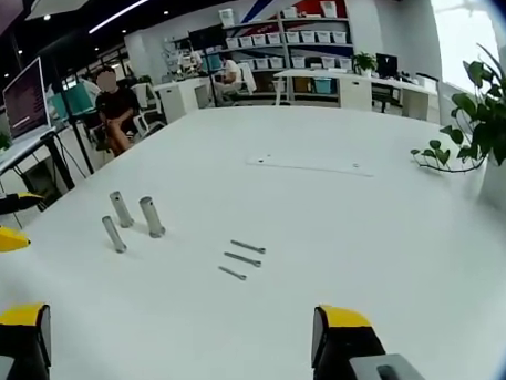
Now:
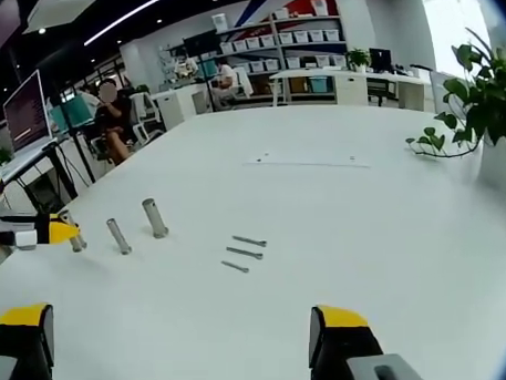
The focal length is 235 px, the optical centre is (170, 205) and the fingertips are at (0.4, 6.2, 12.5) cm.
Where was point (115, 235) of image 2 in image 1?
[110, 233]
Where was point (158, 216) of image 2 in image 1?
[156, 215]
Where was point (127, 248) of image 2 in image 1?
[122, 247]
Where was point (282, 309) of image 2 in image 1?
[279, 319]
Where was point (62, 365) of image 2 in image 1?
[58, 364]
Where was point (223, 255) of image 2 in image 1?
[220, 260]
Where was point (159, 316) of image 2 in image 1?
[154, 320]
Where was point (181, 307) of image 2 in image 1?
[176, 312]
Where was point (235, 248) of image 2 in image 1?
[233, 253]
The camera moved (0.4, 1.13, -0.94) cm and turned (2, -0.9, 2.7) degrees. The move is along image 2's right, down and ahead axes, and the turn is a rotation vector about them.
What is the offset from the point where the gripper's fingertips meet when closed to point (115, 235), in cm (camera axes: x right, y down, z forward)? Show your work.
In image 1: (110, 233)
Lens distortion: small
With the camera's turn undone = (110, 233) rotated by (-2, 0.9, -2.7) degrees = (115, 244)
Disparity in y = 244 - 235 = 9 px, too small to triangulate
Depth ≈ 35.4 cm
Right of the camera = (x - centre x) · depth / focal length = (115 - 170) · 35.4 / 235 = -8.3 cm
Down from the camera = (y - centre y) · depth / focal length = (235 - 205) · 35.4 / 235 = 4.5 cm
From the fingertips = (right, down, depth) - fingertips = (-8.3, 4.5, 35.4) - (0.4, 6.2, 12.5) = (-8.7, -1.7, 22.9) cm
If I closed now, would that point be between the fingertips? no
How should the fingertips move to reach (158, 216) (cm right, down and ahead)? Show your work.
In image 1: (156, 215)
Lens distortion: small
With the camera's turn undone = (156, 215) rotated by (-2, 0.9, -2.7) degrees = (160, 224)
Disparity in y = 224 - 216 = 8 px, too small to triangulate
Depth ≈ 36.6 cm
Right of the camera ≈ -1.7 cm
Down from the camera ≈ 1.7 cm
From the fingertips = (right, down, depth) - fingertips = (-1.7, 1.7, 36.6) - (0.4, 6.2, 12.5) = (-2.1, -4.5, 24.1) cm
If I closed now, would that point be between the fingertips? no
